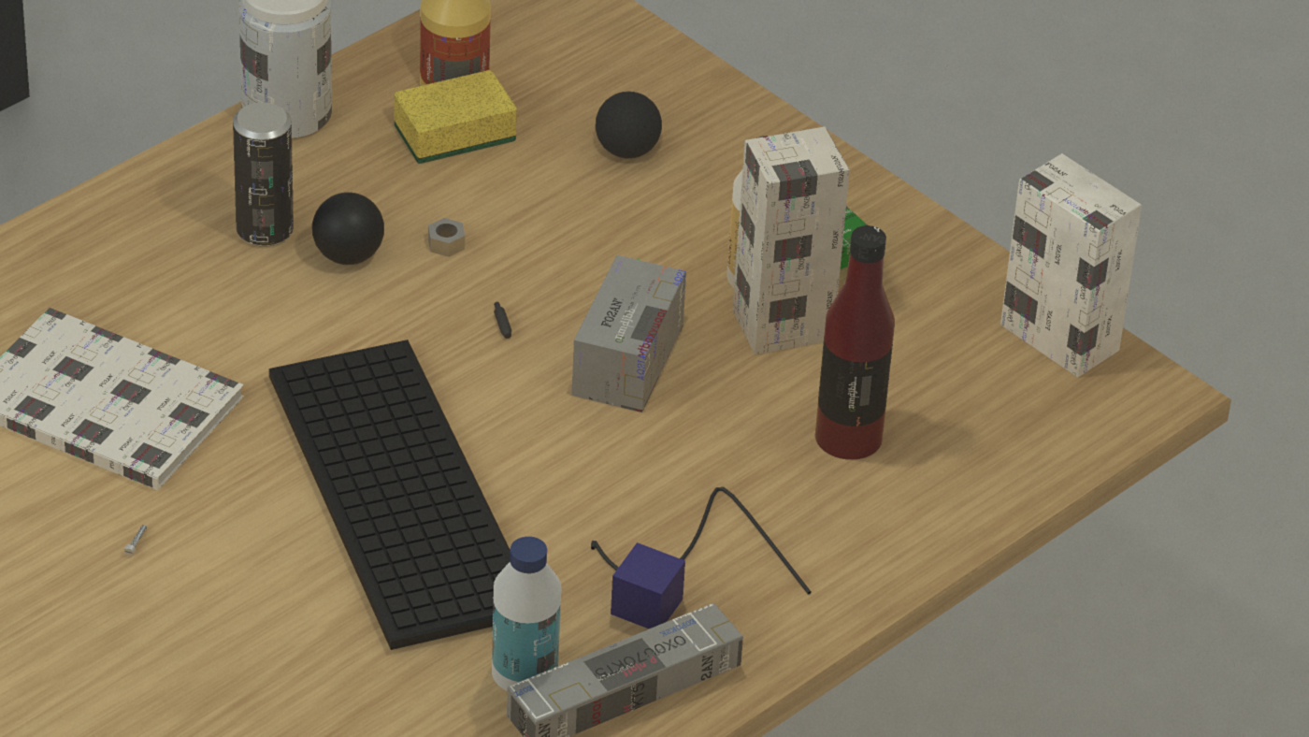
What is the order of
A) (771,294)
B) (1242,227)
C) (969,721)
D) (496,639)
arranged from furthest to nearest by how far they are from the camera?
(1242,227), (969,721), (771,294), (496,639)

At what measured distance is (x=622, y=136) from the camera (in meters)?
3.947

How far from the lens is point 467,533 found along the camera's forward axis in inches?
140.57

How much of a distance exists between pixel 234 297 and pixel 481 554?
41.4 centimetres

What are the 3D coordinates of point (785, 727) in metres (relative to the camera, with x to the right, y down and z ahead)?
(0.140, 0.382, 4.459)

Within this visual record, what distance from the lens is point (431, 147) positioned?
3960 mm

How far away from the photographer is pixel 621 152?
396.1 centimetres

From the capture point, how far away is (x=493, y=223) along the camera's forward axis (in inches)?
153.82

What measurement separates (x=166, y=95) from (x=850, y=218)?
1.561 metres

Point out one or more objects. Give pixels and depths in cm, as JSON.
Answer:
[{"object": "sponge", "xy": [454, 116], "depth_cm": 396.0}, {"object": "box", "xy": [789, 238], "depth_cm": 370.2}]

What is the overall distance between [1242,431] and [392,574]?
5.235ft

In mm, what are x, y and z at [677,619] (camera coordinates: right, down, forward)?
(19, 209, 3478)

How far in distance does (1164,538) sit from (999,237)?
542 mm

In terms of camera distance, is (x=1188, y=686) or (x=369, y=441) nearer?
(x=369, y=441)

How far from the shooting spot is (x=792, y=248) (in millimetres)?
3711

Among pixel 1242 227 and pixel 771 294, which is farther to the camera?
pixel 1242 227

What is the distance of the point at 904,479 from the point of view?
144.48 inches

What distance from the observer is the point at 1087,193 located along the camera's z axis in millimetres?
3704
